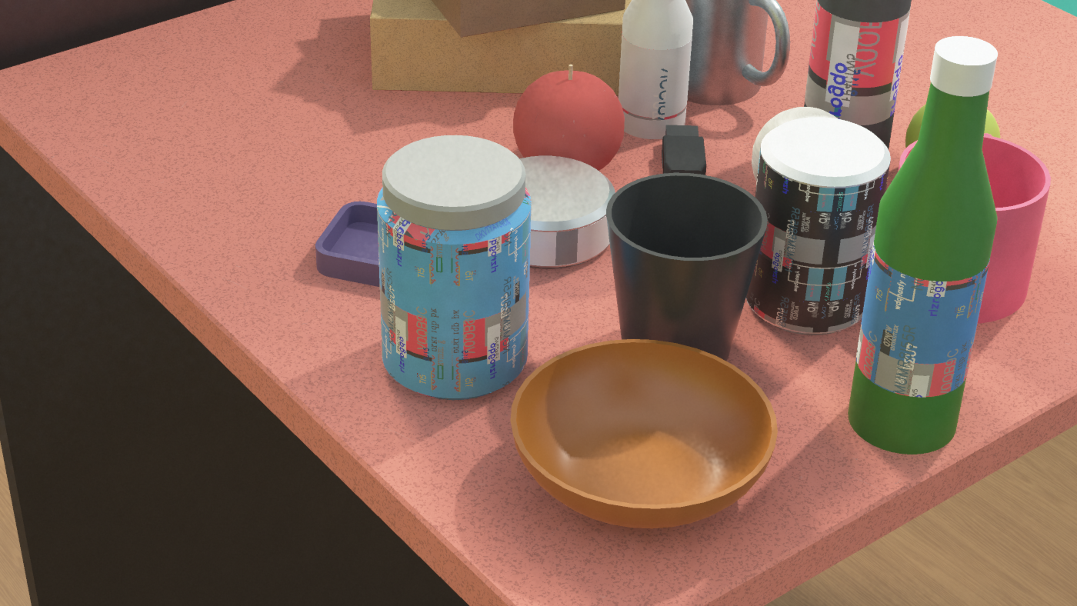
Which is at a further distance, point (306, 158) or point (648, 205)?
point (306, 158)

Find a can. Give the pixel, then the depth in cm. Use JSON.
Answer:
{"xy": [817, 223], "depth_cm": 105.6}

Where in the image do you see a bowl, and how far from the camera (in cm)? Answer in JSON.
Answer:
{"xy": [643, 431], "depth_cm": 102.4}

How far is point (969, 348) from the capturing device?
994mm

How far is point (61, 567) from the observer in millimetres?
1639

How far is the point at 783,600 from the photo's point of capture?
212.7 cm

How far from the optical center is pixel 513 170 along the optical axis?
3.295 feet

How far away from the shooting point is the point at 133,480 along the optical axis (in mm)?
1643

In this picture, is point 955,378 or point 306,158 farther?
point 306,158

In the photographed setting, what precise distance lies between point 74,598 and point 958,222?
3.305ft

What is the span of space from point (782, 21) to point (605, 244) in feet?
0.730

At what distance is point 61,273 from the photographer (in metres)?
1.487

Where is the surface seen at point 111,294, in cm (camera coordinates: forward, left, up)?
(152.9, 34.9, 0.7)

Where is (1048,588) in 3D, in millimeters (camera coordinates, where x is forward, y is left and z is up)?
(2152, -585, -328)

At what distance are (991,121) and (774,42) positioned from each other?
23.4cm

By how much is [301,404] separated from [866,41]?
433 mm

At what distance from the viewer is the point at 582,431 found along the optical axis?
1.020 m

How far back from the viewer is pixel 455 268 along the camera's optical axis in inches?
38.98

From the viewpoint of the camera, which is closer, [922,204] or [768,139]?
[922,204]
